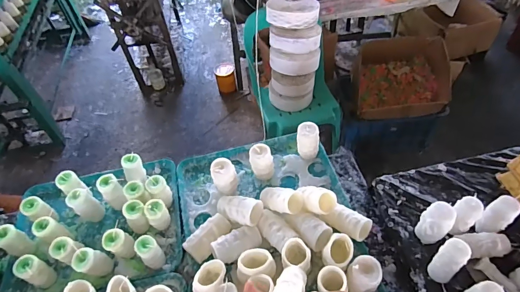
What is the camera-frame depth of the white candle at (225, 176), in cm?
92.9
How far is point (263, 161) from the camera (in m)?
0.93
